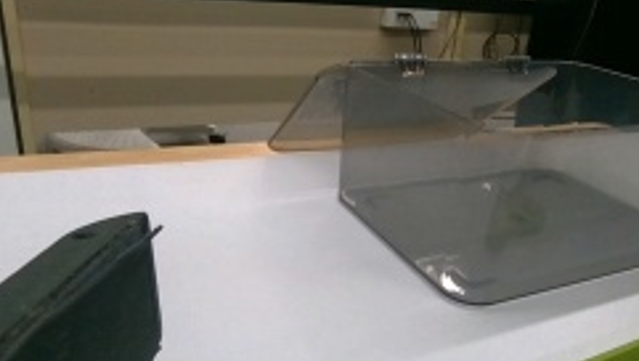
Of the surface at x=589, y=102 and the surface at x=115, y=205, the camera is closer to the surface at x=115, y=205.
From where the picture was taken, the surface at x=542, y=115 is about fifty centimetres away.
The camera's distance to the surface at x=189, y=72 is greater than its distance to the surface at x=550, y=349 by one hundred twenty-four centimetres.
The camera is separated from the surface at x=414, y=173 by thirty-three centimetres.
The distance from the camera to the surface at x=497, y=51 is one hundred eighty centimetres.
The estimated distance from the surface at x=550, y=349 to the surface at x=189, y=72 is one hundred thirty-six centimetres.
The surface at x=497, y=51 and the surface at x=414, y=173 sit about one hundred sixty-one centimetres from each other.
